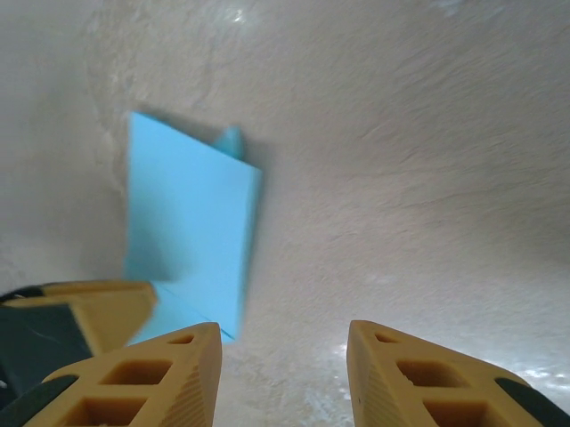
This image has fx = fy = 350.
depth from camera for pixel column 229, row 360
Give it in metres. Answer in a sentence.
The camera sees pixel column 229, row 360 at a depth of 0.198 metres.
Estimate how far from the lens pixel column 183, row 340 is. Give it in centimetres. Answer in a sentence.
In camera coordinates, pixel column 183, row 340 has a depth of 8.1 centimetres.
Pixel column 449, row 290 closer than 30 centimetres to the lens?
Yes.
